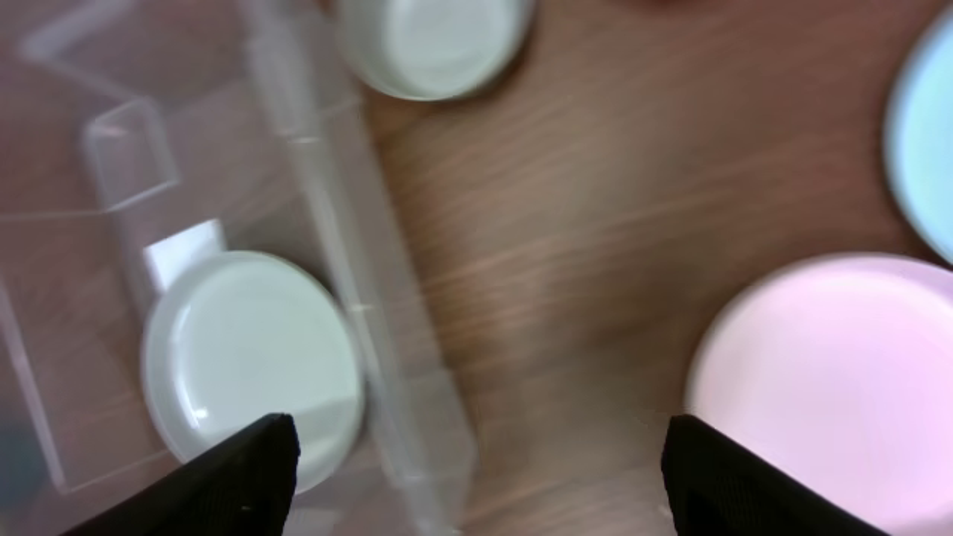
Seen from the wrist camera, the white bowl seen at (428, 46) is offset from the fingertips by 33mm left.
The white plate seen at (249, 356) is at a depth of 371mm.
Measured left/right from the fingertips, the pink bowl seen at (822, 377) sits 216mm right.
To grasp the white plate seen at (249, 356), the jaws have to slide left.
